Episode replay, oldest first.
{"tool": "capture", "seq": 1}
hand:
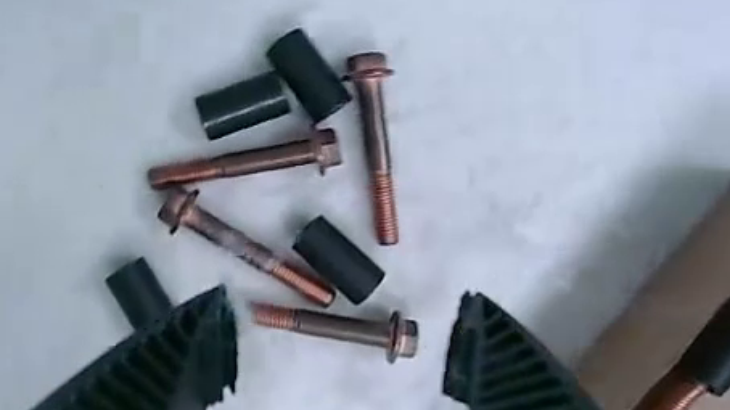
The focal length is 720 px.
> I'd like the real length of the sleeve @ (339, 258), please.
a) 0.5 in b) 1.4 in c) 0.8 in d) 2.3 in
b) 1.4 in
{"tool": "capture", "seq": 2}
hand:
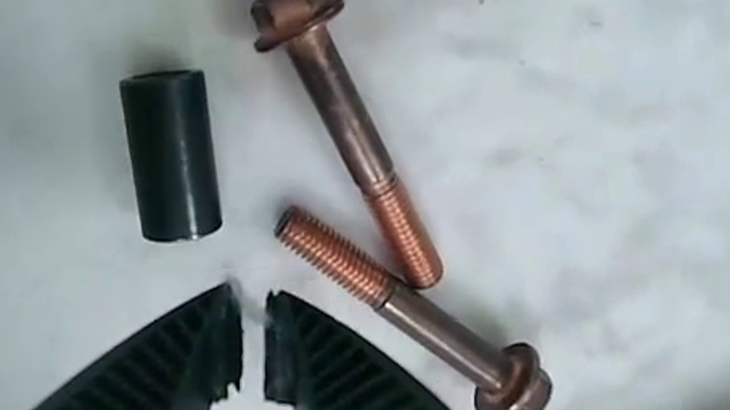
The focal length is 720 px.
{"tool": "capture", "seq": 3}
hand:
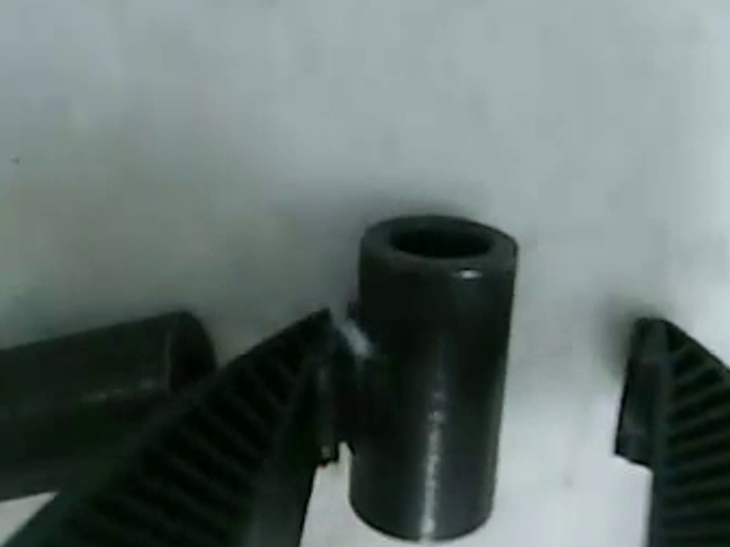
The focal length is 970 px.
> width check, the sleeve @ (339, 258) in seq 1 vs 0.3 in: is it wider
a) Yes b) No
a) Yes
